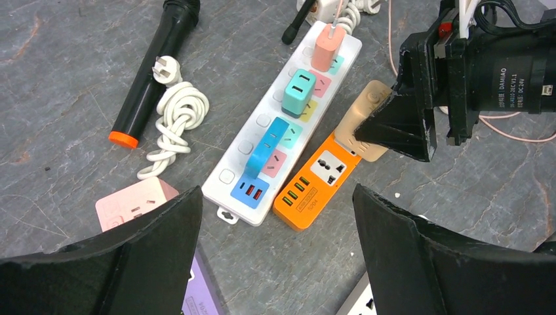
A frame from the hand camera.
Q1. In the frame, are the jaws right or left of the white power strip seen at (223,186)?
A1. Right.

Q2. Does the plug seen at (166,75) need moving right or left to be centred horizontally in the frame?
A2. Right.

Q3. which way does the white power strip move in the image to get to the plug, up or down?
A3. Up.

